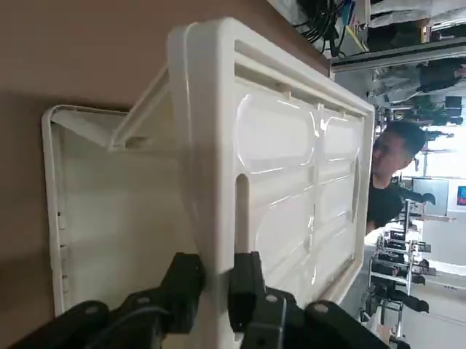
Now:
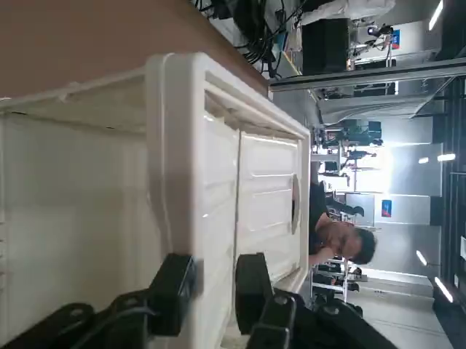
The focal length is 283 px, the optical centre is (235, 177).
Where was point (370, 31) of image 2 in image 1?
out of view
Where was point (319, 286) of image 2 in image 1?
[378, 276]
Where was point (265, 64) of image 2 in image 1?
[327, 42]
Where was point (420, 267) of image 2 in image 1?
out of view
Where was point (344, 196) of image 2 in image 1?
[411, 182]
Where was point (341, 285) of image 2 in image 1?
[405, 277]
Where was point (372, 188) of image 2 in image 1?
[446, 173]
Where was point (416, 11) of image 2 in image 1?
out of view
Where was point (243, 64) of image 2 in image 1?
[301, 43]
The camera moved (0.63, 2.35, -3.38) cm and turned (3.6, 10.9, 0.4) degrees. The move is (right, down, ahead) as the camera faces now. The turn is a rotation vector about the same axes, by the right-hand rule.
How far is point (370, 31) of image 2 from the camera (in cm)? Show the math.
In image 1: out of view, so can't triangulate
Estimated depth ≈ 504.9 cm
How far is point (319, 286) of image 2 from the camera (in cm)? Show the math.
In image 1: (378, 276)
Lens distortion: small
Corrected for the turn = (378, 276) rotated by (-3.6, -10.9, -0.4) degrees = (319, 288)
Disparity in y = 288 - 286 = 2 px, too small to triangulate
Estimated depth ≈ 685.4 cm
